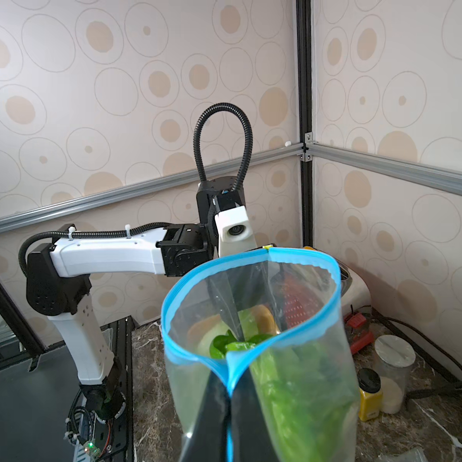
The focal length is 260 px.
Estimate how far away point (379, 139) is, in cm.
63.9
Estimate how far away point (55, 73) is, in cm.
61.6
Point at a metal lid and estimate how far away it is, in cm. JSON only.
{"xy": [394, 351], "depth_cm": 50.7}
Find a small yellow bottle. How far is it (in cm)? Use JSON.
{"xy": [371, 394], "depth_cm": 50.9}
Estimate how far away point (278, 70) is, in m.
0.790
